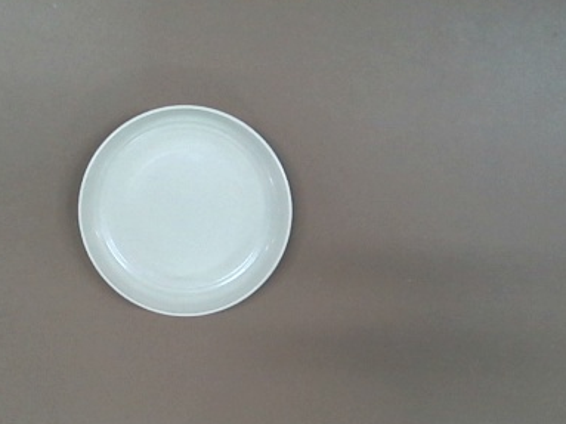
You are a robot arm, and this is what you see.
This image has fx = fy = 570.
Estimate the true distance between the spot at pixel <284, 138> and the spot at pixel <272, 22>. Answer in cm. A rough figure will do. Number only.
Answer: 10
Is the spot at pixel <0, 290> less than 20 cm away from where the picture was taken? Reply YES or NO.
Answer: NO
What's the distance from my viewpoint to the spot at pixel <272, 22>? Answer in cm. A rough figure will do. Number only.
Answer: 53
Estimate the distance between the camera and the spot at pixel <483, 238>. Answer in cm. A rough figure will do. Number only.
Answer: 60
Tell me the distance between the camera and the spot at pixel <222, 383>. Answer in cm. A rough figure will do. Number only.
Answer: 58
